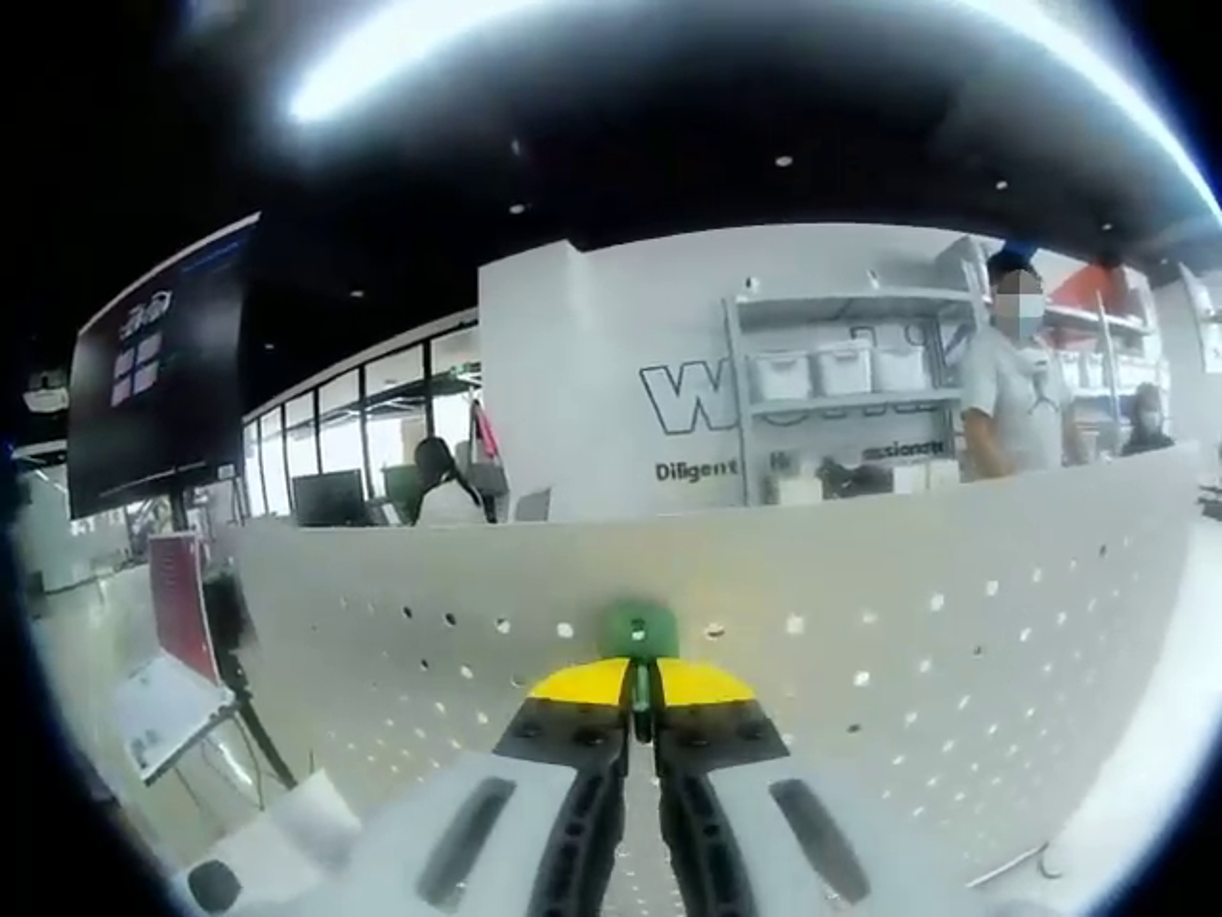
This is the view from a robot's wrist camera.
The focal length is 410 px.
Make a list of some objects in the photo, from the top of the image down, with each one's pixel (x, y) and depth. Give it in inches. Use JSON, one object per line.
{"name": "white metal shelf", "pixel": [881, 302], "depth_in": 73.8}
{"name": "white storage bin", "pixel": [844, 367], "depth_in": 69.4}
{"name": "white storage bin", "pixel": [904, 367], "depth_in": 67.6}
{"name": "white storage bin", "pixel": [779, 375], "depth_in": 73.9}
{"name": "white metal shelf", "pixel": [831, 404], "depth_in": 71.3}
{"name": "black computer monitor", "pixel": [329, 499], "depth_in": 81.2}

